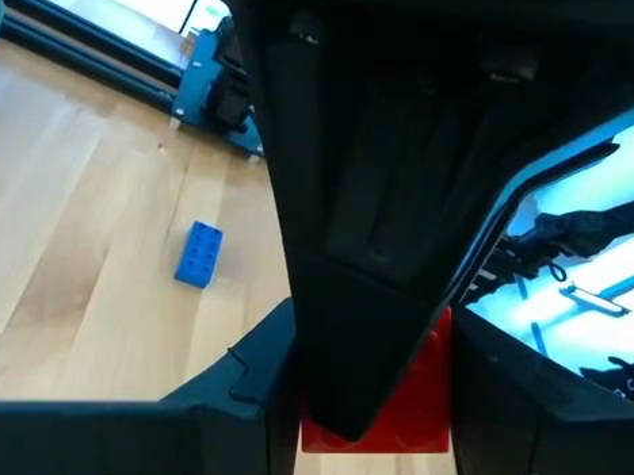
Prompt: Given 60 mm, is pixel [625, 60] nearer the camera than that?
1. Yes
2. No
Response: 1

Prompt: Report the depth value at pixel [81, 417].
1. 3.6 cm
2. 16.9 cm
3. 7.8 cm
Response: 1

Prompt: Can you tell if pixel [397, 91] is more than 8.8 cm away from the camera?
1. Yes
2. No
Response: 2

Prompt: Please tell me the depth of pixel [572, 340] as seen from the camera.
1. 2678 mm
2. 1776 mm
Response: 1

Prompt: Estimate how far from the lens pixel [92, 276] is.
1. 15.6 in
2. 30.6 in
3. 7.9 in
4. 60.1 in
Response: 1

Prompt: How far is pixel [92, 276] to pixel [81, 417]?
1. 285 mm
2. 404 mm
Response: 2

